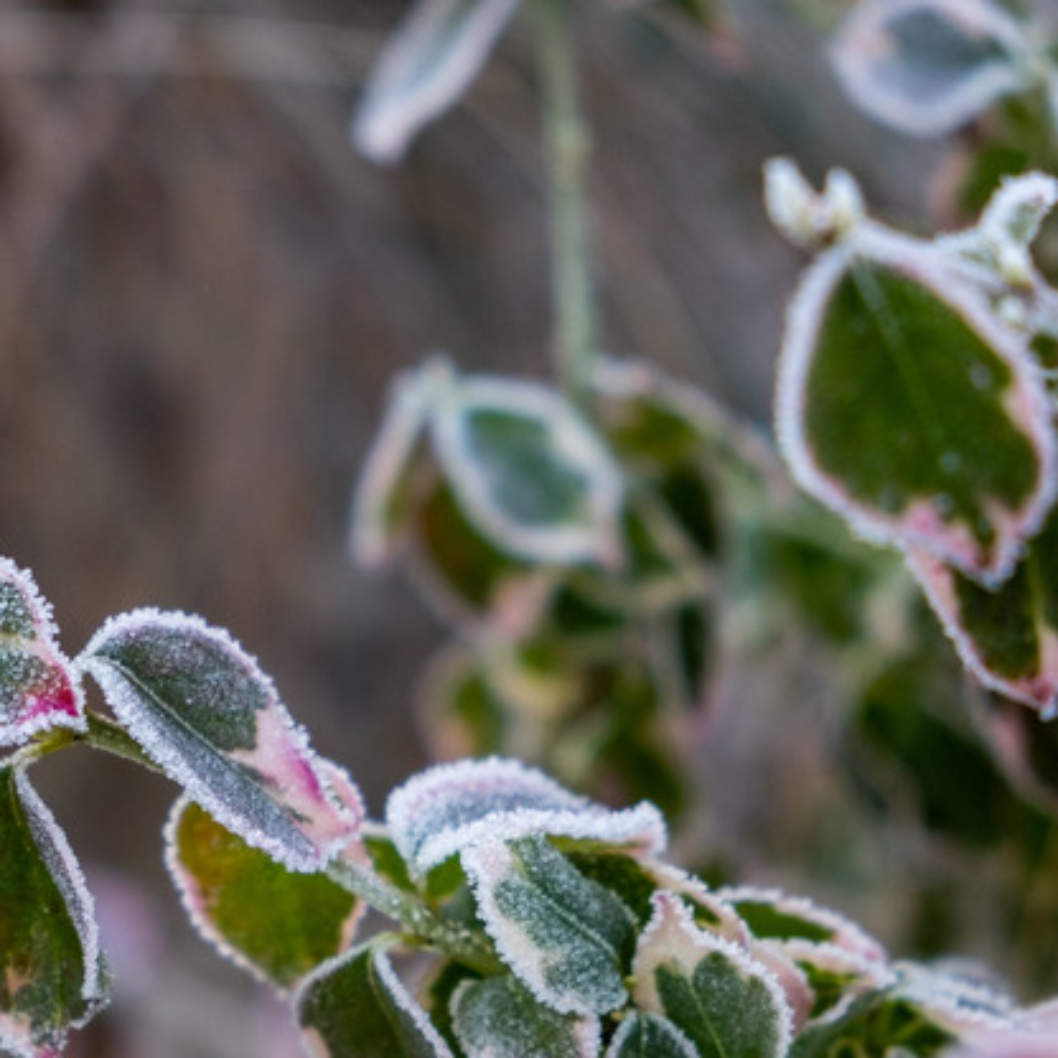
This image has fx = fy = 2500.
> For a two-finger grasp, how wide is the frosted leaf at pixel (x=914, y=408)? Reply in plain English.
I'd say 2.6 cm.
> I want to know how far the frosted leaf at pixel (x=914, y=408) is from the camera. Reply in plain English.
Estimated at 24.8 cm.
